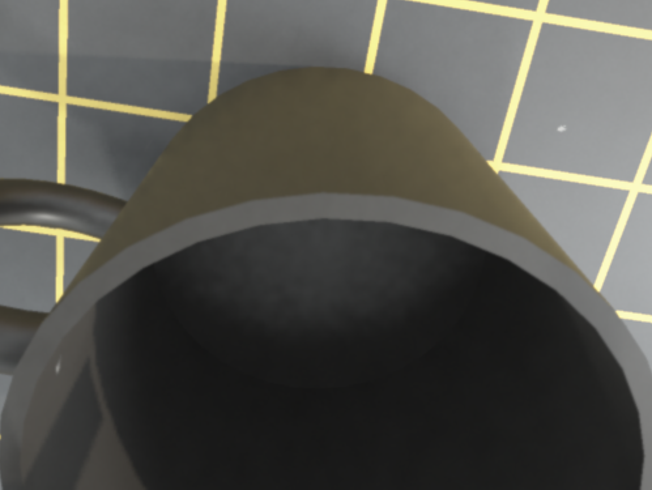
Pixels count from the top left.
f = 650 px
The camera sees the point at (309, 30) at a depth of 14.3 centimetres.
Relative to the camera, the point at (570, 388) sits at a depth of 11.2 centimetres.
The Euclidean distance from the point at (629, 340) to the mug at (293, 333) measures 10.3 centimetres.
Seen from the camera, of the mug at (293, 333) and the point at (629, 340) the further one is the mug at (293, 333).
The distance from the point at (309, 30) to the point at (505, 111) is 4.9 centimetres.
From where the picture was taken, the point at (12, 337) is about 9.0 centimetres away.
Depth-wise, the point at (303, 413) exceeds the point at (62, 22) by 2.9 centimetres.
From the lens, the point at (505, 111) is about 15.2 centimetres away.
